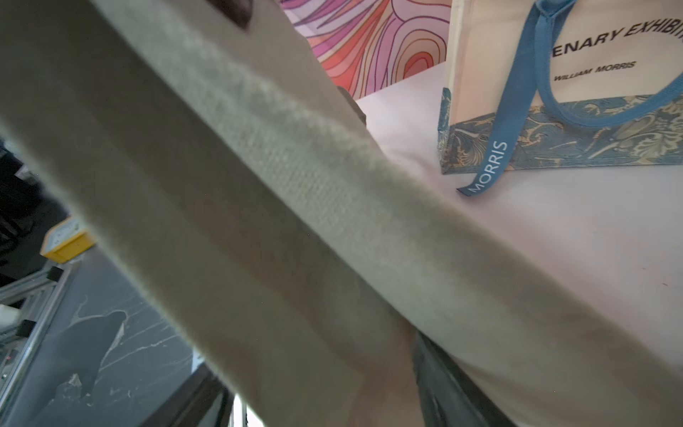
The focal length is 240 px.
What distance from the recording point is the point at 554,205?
368mm

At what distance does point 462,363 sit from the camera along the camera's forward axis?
0.082m

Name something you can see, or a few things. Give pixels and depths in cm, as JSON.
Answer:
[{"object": "cream tote", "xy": [518, 56], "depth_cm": 29.9}]

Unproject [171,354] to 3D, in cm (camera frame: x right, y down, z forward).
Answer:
(-25.5, 21.3, 38.6)

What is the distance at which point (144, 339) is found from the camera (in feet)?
1.346

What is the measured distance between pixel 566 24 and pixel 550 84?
0.077 metres

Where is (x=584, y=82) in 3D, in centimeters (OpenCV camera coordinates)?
(34.8, -16.7, 32.6)

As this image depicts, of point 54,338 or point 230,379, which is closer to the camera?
point 230,379

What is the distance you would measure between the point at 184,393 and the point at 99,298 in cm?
62.2

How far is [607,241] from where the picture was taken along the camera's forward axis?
0.323 metres

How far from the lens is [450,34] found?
1.082ft

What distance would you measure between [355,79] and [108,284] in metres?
0.759

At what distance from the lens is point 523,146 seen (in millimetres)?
387

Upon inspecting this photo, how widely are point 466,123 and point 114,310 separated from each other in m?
0.711

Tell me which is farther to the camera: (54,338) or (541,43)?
(54,338)

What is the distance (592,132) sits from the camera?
35.4 centimetres

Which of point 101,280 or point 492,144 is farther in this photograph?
point 101,280

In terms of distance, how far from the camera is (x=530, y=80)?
311 millimetres
